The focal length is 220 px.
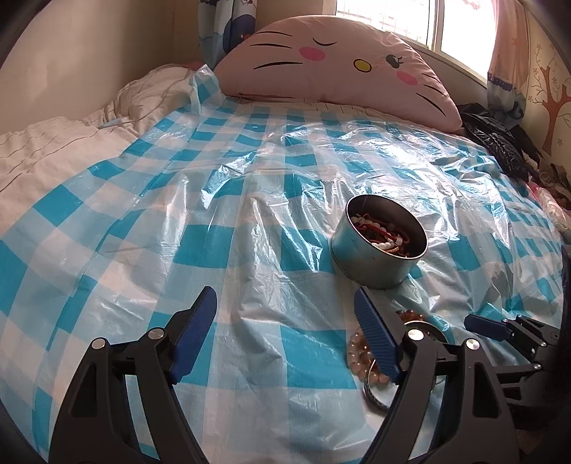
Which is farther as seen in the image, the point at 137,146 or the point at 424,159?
the point at 424,159

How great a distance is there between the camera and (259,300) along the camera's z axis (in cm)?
16.9

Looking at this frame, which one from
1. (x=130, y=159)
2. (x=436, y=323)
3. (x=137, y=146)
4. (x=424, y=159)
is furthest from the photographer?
(x=424, y=159)

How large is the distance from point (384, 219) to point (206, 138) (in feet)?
1.331

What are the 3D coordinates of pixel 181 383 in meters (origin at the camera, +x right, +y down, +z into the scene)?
(-0.069, 0.103, 0.112)

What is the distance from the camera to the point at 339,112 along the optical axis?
2.246 ft

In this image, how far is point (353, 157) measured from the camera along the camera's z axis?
427mm

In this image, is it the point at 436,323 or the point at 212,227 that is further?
the point at 212,227

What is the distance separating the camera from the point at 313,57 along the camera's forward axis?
0.623 metres

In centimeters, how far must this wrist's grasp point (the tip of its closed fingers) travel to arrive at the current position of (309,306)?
6.0

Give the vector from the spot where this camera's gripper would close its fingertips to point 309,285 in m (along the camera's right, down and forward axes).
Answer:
(0.024, 0.013, 0.061)

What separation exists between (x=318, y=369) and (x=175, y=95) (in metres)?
0.688

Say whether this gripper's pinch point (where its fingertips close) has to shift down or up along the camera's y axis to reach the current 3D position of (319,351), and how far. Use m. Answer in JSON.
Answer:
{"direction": "down", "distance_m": 0.055}

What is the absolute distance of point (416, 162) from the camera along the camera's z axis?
425 millimetres

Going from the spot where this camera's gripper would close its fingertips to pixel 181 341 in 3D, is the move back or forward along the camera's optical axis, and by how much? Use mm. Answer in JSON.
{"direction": "back", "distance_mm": 61}

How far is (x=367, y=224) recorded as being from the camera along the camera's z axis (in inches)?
9.29

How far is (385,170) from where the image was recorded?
38.2 centimetres

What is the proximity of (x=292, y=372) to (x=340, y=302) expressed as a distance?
8.2 centimetres

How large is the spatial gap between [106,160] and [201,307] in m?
0.327

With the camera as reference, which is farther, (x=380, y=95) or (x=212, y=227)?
(x=380, y=95)

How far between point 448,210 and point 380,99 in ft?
2.080

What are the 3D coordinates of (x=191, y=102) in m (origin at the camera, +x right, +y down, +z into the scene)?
(-0.250, -0.351, 0.484)

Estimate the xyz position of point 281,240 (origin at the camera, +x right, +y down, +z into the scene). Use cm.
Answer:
(-0.2, 0.8, 22.5)

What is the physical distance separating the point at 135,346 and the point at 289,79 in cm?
86.5

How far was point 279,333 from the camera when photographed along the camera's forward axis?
0.495 feet

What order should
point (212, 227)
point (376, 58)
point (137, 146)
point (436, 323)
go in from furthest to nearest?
1. point (376, 58)
2. point (137, 146)
3. point (212, 227)
4. point (436, 323)

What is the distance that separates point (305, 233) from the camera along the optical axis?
0.236m
